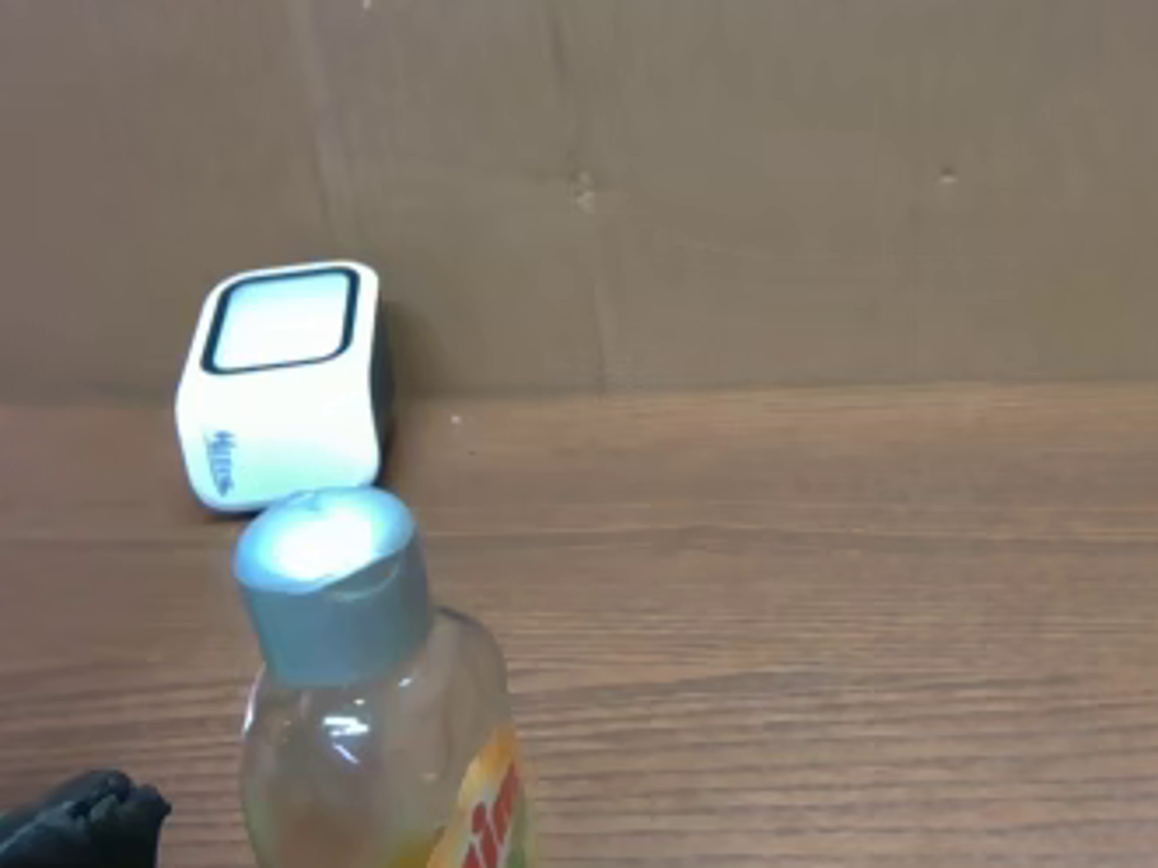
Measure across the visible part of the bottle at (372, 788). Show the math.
True size ≈ 4.9 cm
Edges: (245, 817), (515, 756)
Size in pixels = √((515 − 245)² + (817 − 756)²) = 277 px
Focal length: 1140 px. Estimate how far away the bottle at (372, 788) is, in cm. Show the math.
Distance = focal length × true size ÷ size in pixels = 1140 × 4.9 ÷ 277 = 20.2 cm
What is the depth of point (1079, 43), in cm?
55.0
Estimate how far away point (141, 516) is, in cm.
55.9
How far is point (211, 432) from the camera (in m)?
0.53
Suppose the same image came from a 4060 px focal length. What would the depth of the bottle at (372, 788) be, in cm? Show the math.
Distance = focal length × true size ÷ size in pixels = 4060 × 4.9 ÷ 277 = 71.8 cm
